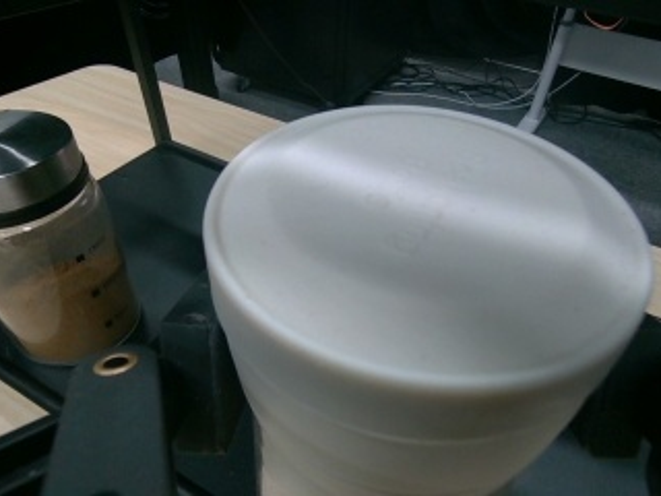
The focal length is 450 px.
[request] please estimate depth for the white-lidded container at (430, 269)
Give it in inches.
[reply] 2.3
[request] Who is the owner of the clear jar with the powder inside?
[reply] The photo doesn't show who owns it, so I can't tell.
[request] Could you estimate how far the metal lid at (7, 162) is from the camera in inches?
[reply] 6.2
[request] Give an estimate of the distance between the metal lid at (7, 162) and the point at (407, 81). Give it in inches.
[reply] 92.0
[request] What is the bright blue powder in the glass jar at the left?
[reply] The powder in that jar isn't bright blue; it is a tan or brownish colour.
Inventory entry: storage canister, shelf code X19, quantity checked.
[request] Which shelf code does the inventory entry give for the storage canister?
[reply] The shelf code given for the storage canister is X19.
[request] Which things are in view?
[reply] A white container, a jar of brownish powder, a dark tray-like surface, a light wood surface and some cables.
